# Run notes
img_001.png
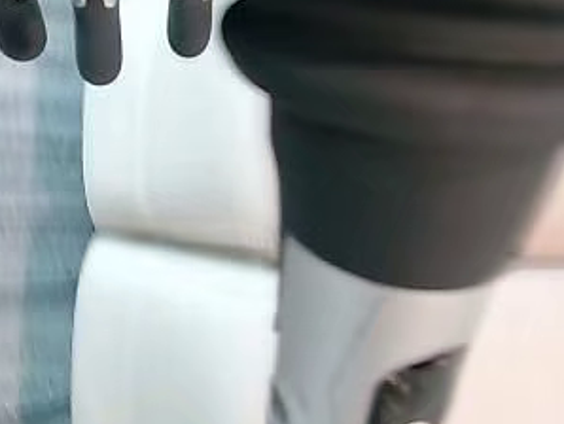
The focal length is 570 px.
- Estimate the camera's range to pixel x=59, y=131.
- 60.8 centimeters
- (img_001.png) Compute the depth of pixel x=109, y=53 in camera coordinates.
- 17.3 centimeters
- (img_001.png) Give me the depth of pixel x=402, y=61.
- 5.4 centimeters
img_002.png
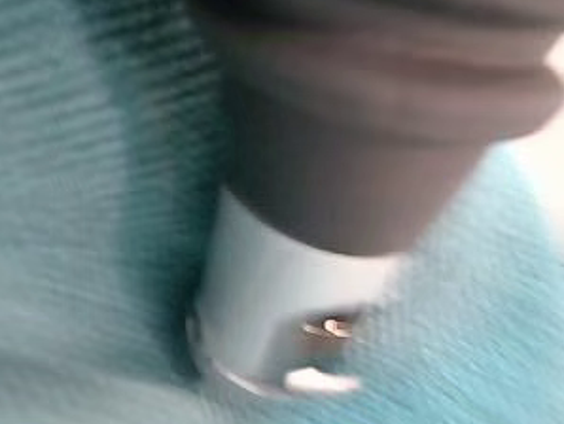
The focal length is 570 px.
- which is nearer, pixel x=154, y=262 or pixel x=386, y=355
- Pixel x=154, y=262
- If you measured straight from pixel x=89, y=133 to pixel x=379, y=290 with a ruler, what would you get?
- 5.1 centimeters
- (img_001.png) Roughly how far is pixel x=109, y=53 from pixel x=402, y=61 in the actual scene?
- 14.1 centimeters
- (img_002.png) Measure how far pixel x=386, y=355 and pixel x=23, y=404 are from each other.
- 6.8 centimeters
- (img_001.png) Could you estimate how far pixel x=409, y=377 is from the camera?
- 7.4 centimeters
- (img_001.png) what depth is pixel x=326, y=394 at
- 7.7 centimeters
